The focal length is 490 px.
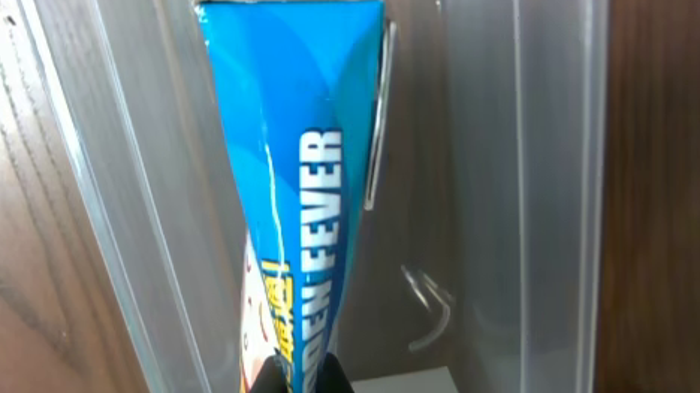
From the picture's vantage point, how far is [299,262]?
66mm

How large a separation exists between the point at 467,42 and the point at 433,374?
0.560 ft

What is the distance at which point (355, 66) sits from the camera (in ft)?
0.21

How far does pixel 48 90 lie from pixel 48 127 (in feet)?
0.06

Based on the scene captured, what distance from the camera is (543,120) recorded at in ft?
0.75

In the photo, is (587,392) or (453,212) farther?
(587,392)

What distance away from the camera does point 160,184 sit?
219 millimetres

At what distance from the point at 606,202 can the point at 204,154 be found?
192 mm

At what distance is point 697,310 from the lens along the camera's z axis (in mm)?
270

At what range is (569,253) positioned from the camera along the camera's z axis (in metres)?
0.25

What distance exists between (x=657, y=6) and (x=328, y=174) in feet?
0.71

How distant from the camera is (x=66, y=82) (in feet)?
0.66

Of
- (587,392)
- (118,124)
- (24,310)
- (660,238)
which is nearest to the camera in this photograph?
(118,124)

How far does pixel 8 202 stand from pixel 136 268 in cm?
6.7

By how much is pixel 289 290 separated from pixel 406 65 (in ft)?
0.55

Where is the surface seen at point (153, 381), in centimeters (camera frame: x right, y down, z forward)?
(-10.7, 10.1, 25.1)

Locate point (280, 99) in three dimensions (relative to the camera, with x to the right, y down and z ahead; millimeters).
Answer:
(-9, -13, 63)

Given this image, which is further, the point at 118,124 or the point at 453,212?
the point at 453,212

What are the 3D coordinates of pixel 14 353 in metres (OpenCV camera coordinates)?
(-0.179, 0.084, 0.237)

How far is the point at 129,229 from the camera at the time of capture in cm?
22.4

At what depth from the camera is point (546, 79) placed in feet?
0.74

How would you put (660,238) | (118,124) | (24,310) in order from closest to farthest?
1. (118,124)
2. (24,310)
3. (660,238)
